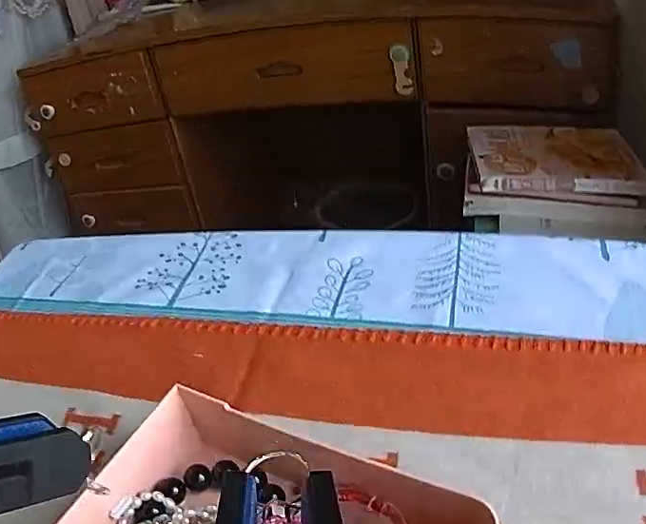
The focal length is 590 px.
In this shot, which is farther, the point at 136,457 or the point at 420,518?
the point at 136,457

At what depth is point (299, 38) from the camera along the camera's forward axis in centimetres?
97.0

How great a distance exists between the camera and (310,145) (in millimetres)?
1257

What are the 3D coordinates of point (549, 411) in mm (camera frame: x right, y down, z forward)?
(127, 79, 302)

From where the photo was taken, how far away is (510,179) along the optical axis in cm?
71.5

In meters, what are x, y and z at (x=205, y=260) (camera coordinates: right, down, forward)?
(-0.097, -0.002, 0.477)

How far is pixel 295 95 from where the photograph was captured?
1.034 m

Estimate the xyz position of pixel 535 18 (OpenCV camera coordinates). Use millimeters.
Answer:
(345, -403, 851)

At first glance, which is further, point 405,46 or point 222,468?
point 405,46

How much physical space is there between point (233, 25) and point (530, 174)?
0.589 meters

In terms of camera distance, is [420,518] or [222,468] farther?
[222,468]

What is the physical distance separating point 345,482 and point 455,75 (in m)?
0.834

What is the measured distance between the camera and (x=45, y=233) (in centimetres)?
135.6

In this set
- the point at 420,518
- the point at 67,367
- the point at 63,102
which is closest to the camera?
the point at 420,518

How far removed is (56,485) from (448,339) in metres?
0.265

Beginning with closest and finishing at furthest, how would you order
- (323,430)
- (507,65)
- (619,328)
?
(323,430)
(619,328)
(507,65)

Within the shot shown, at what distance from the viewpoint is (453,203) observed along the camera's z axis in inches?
42.02

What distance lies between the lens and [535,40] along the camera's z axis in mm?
870

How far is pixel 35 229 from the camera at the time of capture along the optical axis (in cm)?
133.5

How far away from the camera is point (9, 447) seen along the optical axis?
0.131m

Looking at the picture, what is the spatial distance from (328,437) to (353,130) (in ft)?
3.054

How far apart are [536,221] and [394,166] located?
1.624 ft

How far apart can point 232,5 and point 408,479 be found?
118.0 centimetres
